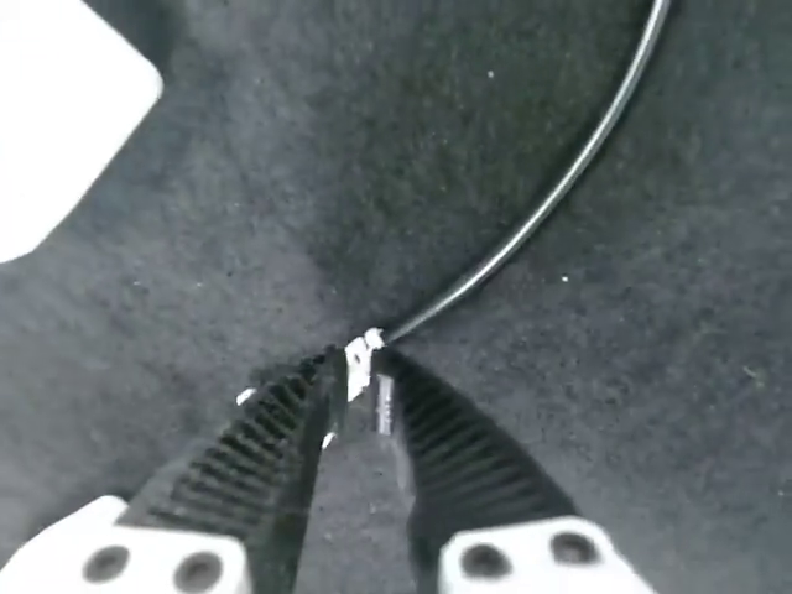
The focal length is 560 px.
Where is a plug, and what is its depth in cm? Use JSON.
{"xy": [364, 357], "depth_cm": 13.0}
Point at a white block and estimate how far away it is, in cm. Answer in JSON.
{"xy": [50, 123], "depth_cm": 10.7}
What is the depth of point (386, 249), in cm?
12.0
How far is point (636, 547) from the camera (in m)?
0.148
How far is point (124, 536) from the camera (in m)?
0.077
